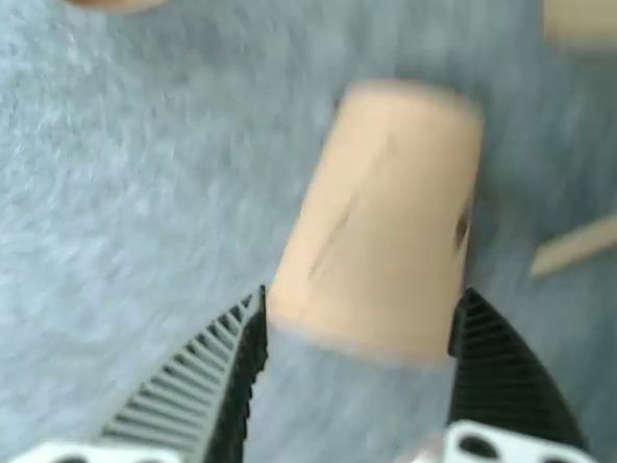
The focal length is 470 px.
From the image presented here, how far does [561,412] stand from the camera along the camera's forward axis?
8.5 cm

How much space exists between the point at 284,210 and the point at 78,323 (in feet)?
0.367

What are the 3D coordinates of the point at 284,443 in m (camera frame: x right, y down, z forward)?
(-0.011, 0.098, 0.220)

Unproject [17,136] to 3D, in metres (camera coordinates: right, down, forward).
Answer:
(-0.125, -0.041, 0.204)

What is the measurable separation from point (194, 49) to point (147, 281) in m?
0.100

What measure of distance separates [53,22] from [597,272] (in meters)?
0.240

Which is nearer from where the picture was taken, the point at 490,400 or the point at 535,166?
the point at 490,400

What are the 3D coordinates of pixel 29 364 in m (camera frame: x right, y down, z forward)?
(-0.134, 0.064, 0.228)

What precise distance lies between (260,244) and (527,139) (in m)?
0.114

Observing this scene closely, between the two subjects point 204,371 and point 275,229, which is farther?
point 275,229

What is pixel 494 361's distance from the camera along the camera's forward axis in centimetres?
10.0

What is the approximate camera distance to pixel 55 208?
0.686ft

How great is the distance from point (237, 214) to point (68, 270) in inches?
3.30

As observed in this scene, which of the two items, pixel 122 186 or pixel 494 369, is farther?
pixel 122 186

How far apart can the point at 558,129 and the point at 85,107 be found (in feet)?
0.617

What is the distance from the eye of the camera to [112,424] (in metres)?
0.083

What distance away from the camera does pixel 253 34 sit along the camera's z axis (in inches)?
7.27

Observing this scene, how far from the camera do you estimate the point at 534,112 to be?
0.179 meters

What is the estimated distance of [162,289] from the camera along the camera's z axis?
0.690 feet

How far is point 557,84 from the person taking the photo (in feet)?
0.575

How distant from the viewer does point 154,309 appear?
0.699ft
